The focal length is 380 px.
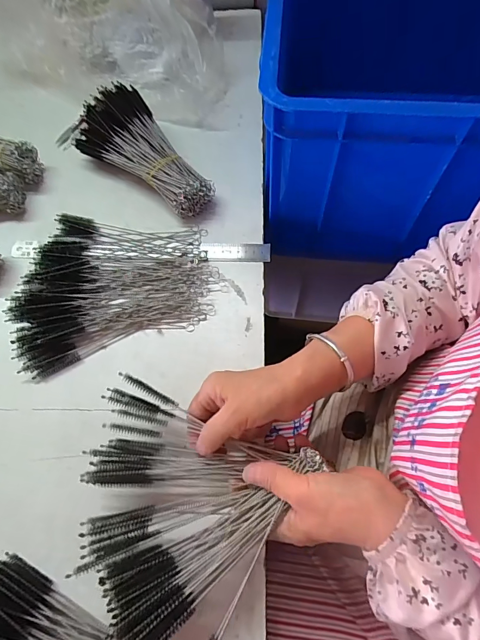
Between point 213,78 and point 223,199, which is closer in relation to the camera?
point 223,199

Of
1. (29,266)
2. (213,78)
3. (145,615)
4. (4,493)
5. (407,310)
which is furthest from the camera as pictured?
(213,78)

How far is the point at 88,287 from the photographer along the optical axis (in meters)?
0.436

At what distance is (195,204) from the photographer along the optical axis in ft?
1.550

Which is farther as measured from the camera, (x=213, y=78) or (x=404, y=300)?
(x=213, y=78)

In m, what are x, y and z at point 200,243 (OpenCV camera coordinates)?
(-0.051, -0.097, 0.474)

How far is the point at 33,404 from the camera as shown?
0.400m

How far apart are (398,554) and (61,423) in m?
0.328

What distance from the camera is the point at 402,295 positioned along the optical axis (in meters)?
0.336

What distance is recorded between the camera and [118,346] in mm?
425

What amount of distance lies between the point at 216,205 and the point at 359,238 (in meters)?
0.197

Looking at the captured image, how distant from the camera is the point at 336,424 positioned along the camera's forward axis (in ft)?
1.330

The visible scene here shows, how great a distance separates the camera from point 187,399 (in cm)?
40.4

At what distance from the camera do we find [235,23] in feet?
2.193

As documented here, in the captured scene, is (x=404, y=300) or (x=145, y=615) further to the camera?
(x=404, y=300)

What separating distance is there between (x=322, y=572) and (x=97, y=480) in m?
0.246

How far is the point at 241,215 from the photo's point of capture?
0.492 meters

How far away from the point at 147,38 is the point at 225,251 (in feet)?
1.075

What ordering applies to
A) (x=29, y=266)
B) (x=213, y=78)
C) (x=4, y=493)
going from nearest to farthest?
(x=4, y=493) → (x=29, y=266) → (x=213, y=78)

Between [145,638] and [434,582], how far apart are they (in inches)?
7.59

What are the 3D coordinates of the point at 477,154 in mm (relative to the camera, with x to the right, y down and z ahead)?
(233, -162, 368)

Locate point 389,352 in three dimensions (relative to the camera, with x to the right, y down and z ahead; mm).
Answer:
(132, 28, 329)

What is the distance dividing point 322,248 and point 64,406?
0.383 m
